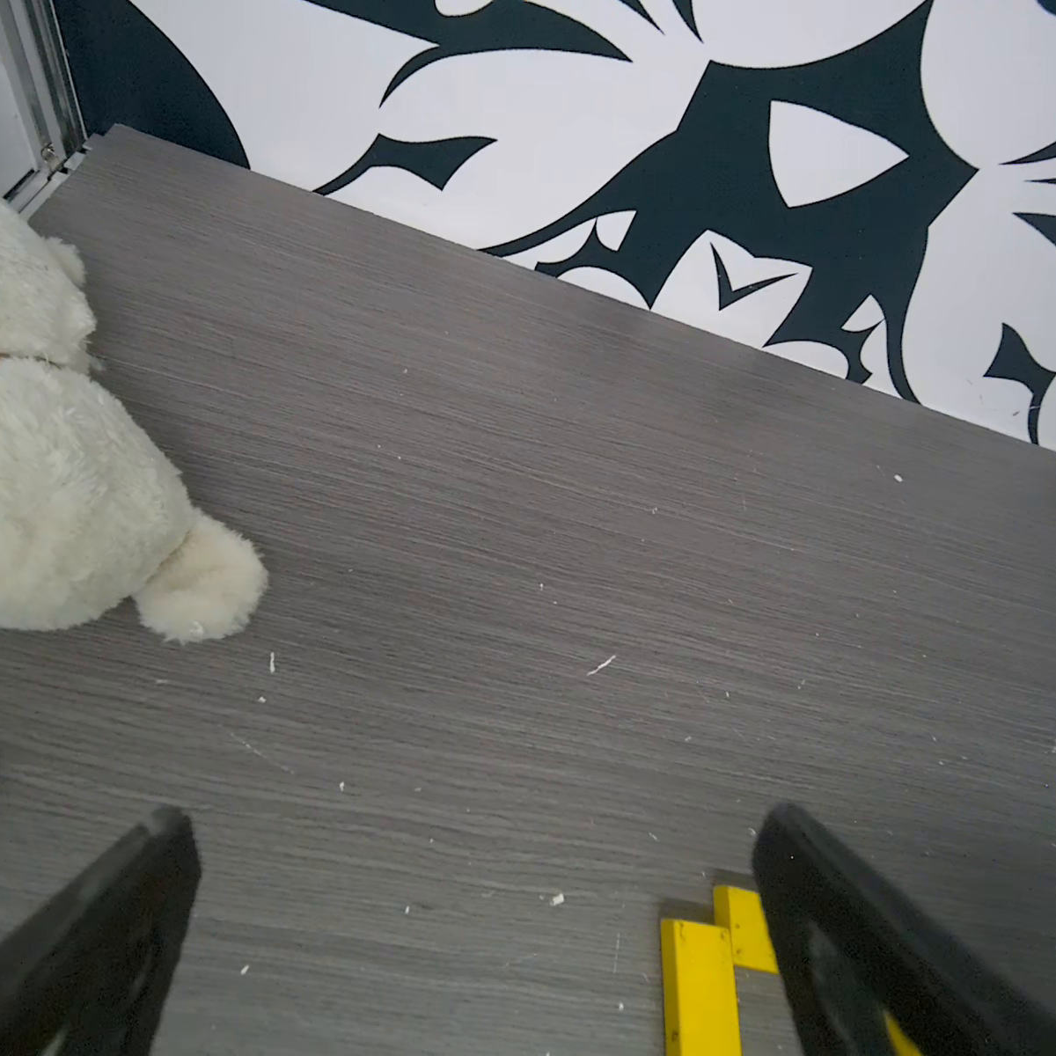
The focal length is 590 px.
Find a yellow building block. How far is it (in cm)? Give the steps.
Pixel: (699, 984)
Endpoints: (663, 989), (734, 986)
Span in the image = √((734 − 663)² + (989 − 986)²) = 71 px
Actual span ≈ 3.2 cm
Depth = focal length × actual span / span in the image = 590 × 3.2 / 71 = 26.6 cm
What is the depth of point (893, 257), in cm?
52.7
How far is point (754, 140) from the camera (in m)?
0.472
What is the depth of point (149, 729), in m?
0.277
